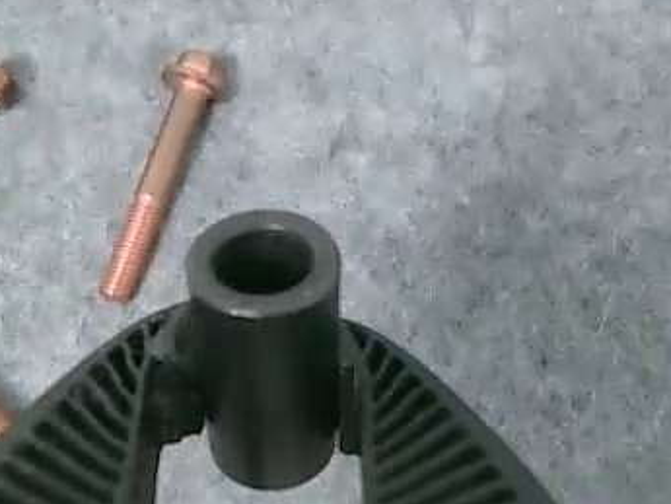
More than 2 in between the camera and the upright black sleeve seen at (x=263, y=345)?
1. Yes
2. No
1. Yes
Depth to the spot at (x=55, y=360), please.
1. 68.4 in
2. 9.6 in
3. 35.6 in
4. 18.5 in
2. 9.6 in
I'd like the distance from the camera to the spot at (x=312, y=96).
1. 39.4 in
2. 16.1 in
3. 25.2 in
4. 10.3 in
4. 10.3 in
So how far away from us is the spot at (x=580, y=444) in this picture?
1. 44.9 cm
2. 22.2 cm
2. 22.2 cm
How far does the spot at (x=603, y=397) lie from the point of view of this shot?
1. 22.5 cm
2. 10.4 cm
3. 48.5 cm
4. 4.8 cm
1. 22.5 cm
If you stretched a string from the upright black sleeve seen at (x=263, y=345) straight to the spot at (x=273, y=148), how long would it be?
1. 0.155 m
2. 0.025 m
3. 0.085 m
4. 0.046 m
1. 0.155 m
